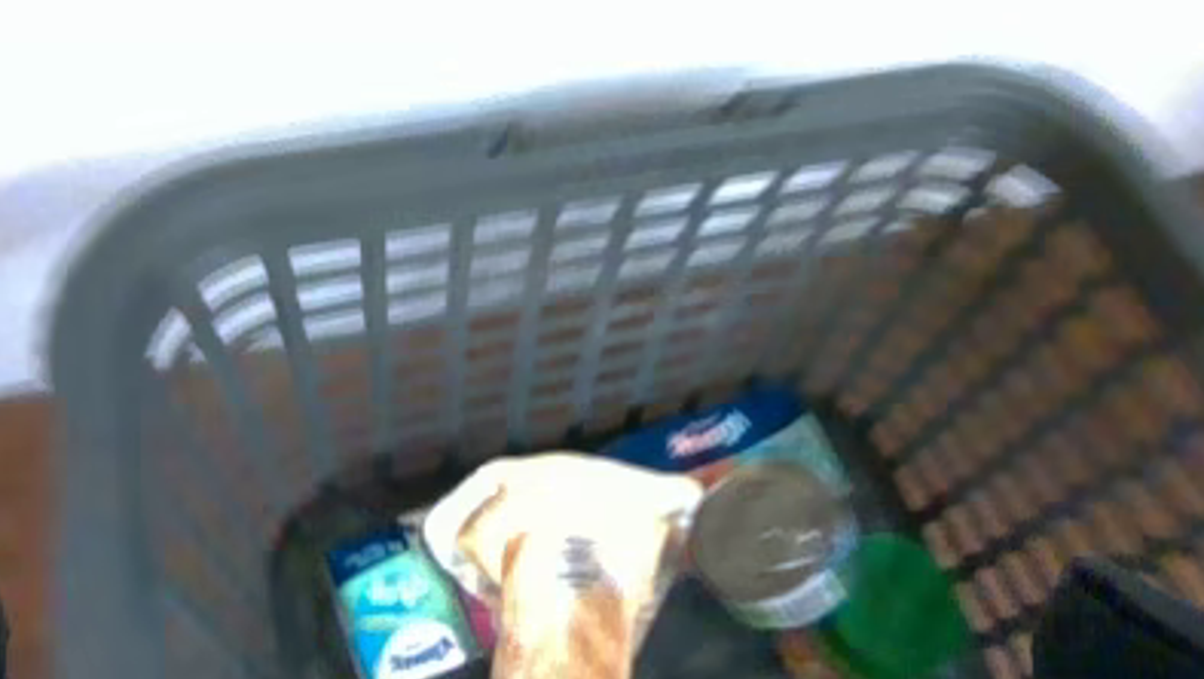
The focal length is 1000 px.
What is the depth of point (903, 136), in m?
0.433
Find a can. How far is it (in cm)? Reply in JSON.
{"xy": [771, 545], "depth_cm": 47.1}
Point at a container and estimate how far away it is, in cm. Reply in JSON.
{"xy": [404, 301], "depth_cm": 42.0}
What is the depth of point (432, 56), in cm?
46.2
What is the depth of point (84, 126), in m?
0.432
